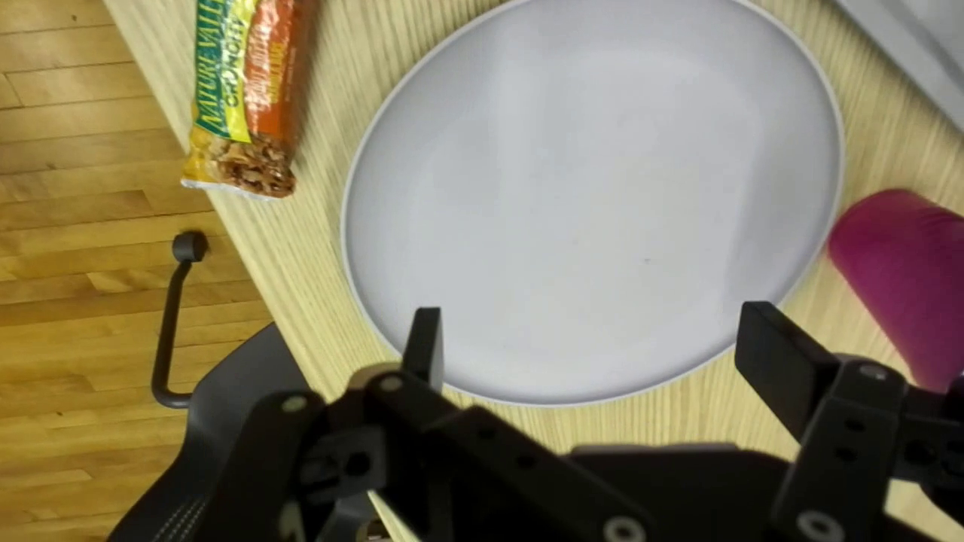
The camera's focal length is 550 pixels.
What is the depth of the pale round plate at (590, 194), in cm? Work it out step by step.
Real span ≈ 25.8 cm
Opposite edges: (344, 202), (836, 202)
Span in the image = 836 - 344 = 492 px
Depth = focal length * real span / span in the image = 550 * 25.8 / 492 = 28.8 cm
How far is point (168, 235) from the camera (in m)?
1.157
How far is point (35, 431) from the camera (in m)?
1.497
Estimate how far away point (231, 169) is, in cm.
24.4
